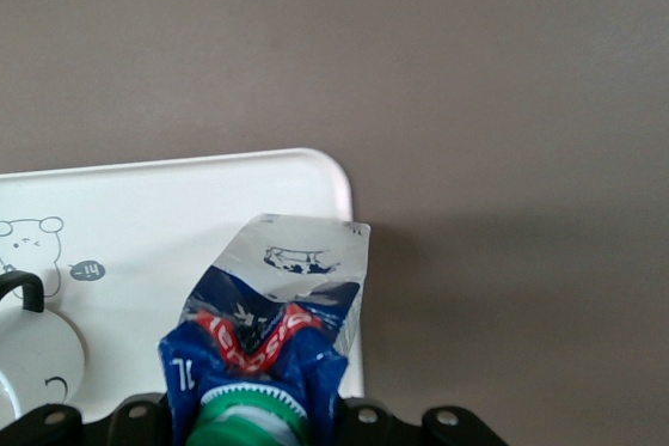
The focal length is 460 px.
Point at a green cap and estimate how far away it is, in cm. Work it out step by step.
Pixel: (247, 439)
Opposite edges: (188, 438), (307, 438)
Size in the image = 307 − 188 = 119 px
Actual size ≈ 2.6 cm
Distance from the camera = focal length × actual size / size in the image = 460 × 2.6 / 119 = 10.1 cm
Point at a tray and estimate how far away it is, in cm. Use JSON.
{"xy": [121, 239], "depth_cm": 34.7}
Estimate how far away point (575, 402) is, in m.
0.338
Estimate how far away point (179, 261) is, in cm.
34.5
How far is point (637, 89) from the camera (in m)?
0.310
